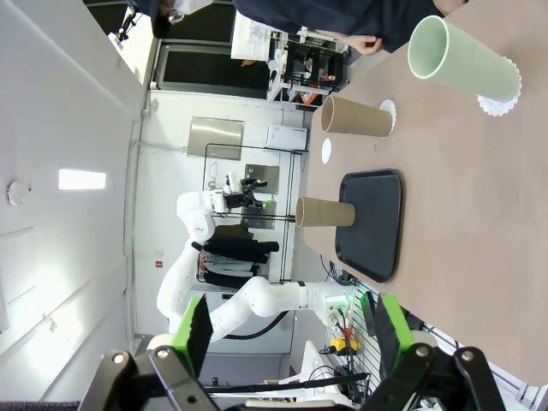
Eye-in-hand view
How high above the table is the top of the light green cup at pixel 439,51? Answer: About 6 inches.
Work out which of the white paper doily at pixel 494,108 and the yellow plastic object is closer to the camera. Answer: The white paper doily.
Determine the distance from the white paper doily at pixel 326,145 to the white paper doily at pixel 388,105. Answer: About 18 inches.
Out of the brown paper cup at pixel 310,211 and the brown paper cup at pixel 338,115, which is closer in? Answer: The brown paper cup at pixel 338,115.
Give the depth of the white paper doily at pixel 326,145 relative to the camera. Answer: About 45 inches.
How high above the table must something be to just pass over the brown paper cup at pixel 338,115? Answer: About 6 inches.
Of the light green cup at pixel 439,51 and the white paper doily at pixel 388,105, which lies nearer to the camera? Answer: The light green cup.
